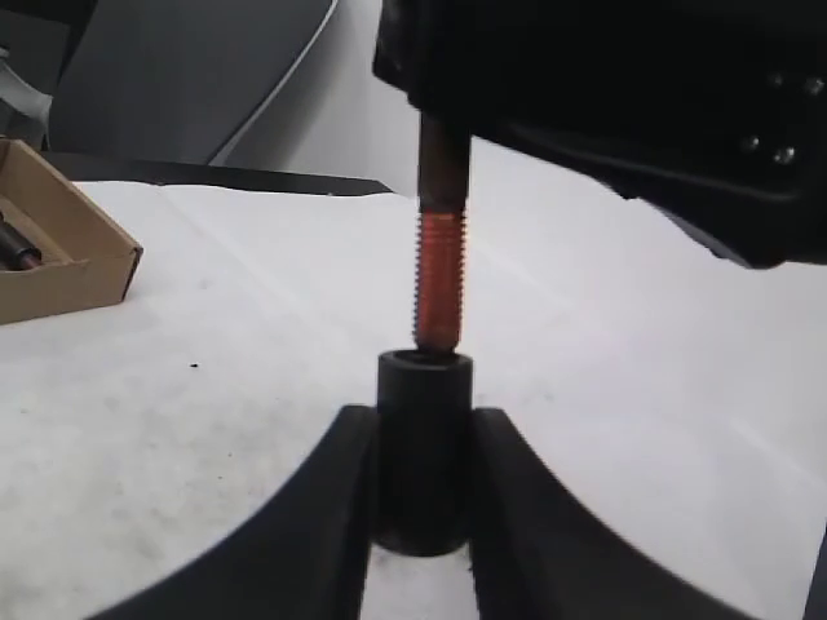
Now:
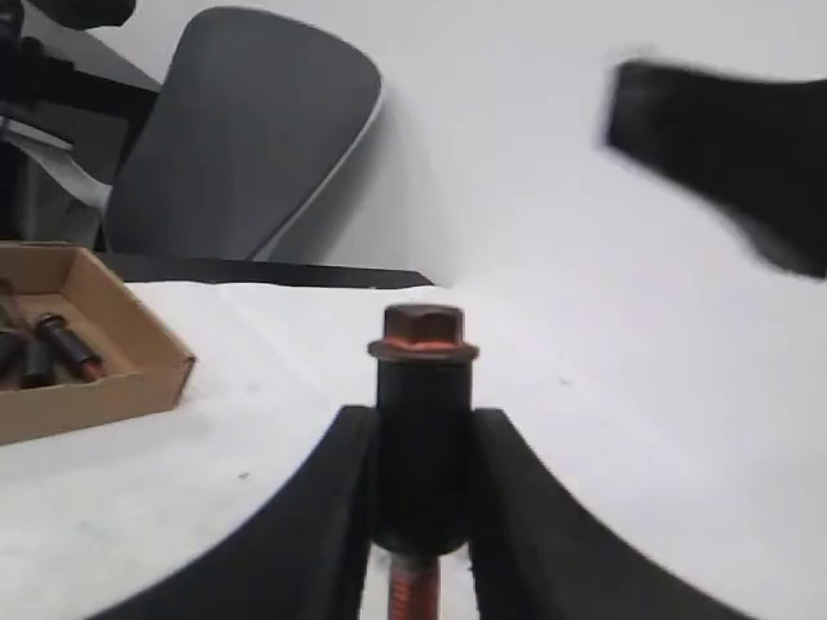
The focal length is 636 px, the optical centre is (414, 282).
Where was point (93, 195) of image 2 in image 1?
[34, 106]
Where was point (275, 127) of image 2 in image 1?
[225, 27]
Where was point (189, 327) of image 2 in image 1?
[135, 226]
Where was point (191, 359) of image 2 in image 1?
[138, 250]
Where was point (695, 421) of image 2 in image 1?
[648, 321]
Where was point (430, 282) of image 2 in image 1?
[391, 190]
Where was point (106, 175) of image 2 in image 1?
[48, 85]
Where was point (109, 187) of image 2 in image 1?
[50, 98]
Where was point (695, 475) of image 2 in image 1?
[646, 372]
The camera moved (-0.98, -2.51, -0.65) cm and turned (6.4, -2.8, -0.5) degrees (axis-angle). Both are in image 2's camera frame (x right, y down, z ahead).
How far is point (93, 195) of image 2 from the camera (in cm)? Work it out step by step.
Same point in image 1: (34, 106)
Lens distortion: small
Corrected for the turn = (34, 106) rotated by (-6.4, 2.8, 0.5) degrees = (85, 181)
Parallax in y = 181 − 195 = -14 px
Pixels from centre = 181 − 282 = -101 px
Depth = (focal length × move down − pixels from centre × move ahead) ÷ parallax = (636 × (-2.51) − (-101) × (-0.65)) ÷ (-14) = (-1596.36 − 65.65) ÷ (-14) = -1662.01 ÷ (-14) = 118.7 cm
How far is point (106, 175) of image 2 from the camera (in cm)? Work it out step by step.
Same point in image 1: (48, 85)
Lens distortion: small
Corrected for the turn = (48, 85) rotated by (-6.4, 2.8, 0.5) degrees = (99, 162)
Parallax in y = 162 − 175 = -13 px
Pixels from centre = 162 − 282 = -120 px
Depth = (focal length × move down − pixels from centre × move ahead) ÷ parallax = (636 × (-2.51) − (-120) × (-0.65)) ÷ (-13) = (-1596.36 − 78) ÷ (-13) = -1674.36 ÷ (-13) = 128.8 cm
